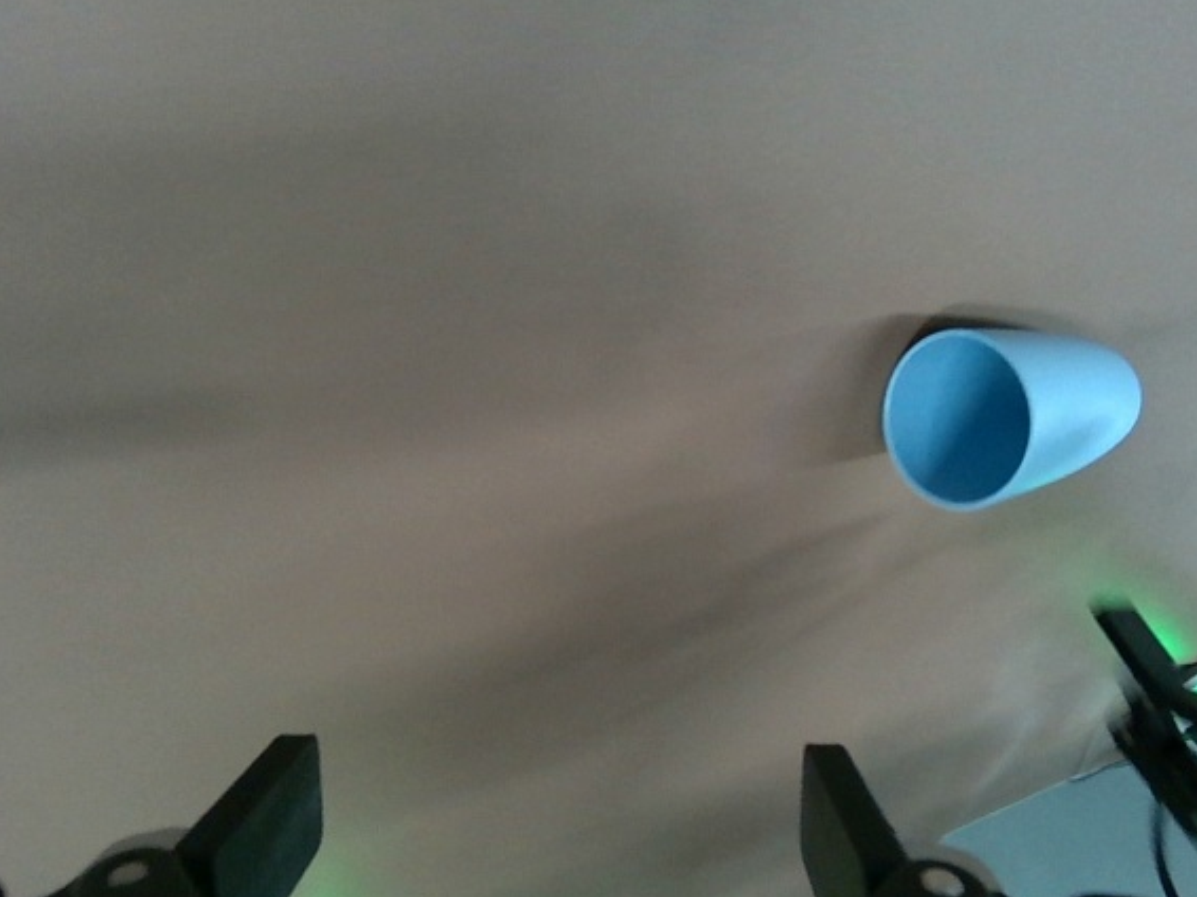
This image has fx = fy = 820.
* **the cup seen at <995, 411> overall length:** 124 millimeters
* **true width of the cup seen at <995, 411>:** 71 millimeters
